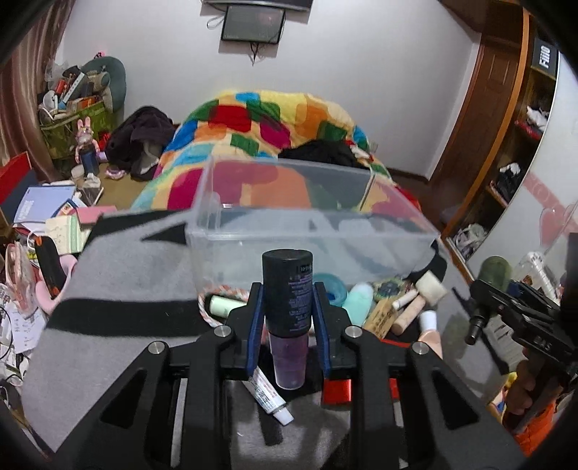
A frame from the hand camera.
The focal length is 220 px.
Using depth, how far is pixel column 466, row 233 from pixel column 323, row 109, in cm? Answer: 129.3 cm.
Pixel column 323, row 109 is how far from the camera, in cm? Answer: 82.0 cm.
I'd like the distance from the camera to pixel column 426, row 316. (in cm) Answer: 19.1 cm.
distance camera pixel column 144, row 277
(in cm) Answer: 18.3 cm.
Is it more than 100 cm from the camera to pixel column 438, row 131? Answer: Yes.
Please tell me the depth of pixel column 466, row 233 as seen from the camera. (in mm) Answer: 1213 mm.
